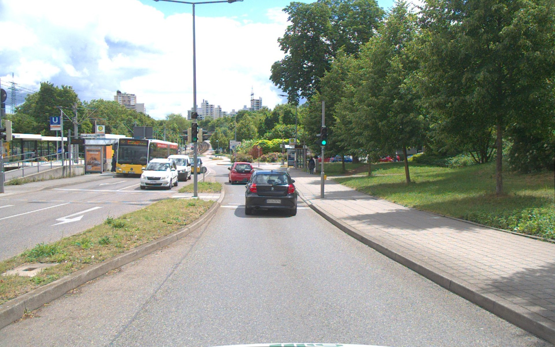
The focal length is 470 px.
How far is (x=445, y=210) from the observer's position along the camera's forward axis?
46.0 ft

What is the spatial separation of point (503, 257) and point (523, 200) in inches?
284

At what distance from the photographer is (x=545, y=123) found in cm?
1411

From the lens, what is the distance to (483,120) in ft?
50.6

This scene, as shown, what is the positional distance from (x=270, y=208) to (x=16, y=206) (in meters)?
9.34

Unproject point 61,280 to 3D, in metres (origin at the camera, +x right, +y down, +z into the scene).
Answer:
(-2.74, 1.30, 5.80)

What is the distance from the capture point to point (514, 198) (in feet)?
47.1

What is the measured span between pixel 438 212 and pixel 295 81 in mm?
40780

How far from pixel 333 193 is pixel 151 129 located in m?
38.9

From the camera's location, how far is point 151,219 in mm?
11864

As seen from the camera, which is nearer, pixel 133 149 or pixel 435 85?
pixel 435 85

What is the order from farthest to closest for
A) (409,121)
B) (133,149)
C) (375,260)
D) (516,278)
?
1. (133,149)
2. (409,121)
3. (375,260)
4. (516,278)

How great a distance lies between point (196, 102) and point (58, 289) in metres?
15.8

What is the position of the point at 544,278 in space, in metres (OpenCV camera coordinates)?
(3.46, 1.36, 6.16)

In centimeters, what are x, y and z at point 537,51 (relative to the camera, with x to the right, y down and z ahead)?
(714, -317, 1304)

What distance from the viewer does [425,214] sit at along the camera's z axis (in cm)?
1398

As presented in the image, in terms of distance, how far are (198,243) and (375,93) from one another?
626 inches

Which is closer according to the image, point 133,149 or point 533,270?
point 533,270

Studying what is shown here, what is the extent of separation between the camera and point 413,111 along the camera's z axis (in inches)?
881

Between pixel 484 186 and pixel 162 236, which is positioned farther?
pixel 484 186

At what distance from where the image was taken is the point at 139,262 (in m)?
7.72

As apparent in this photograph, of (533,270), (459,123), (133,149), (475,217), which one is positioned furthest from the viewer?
(133,149)

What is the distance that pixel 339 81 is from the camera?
41.3 metres
